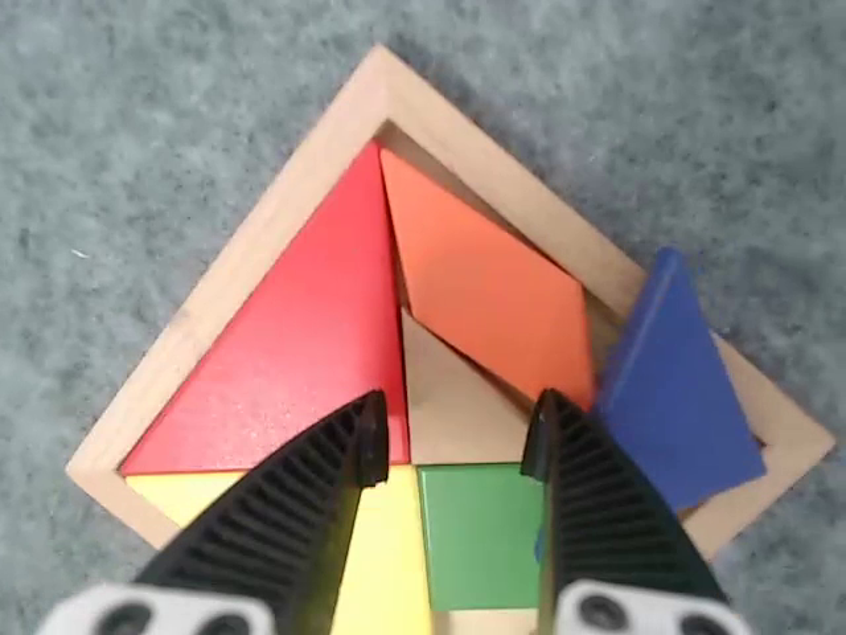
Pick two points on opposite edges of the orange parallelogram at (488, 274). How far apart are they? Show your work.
Physical size ≈ 2.8 cm
Endpoints: (443, 340), (516, 236)
Apparent size = sqrt((516 - 443)^2 + (340 - 236)^2) = 127 px
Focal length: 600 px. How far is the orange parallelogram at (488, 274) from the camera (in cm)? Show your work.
Depth = focal length * physical size / apparent size = 600 * 2.8 / 127 = 13.2 cm
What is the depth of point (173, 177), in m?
0.147
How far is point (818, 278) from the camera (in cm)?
12.8
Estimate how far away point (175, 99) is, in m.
0.142
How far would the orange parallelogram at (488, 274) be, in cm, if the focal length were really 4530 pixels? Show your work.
Depth = focal length * physical size / apparent size = 4530 * 2.8 / 127 = 99.9 cm
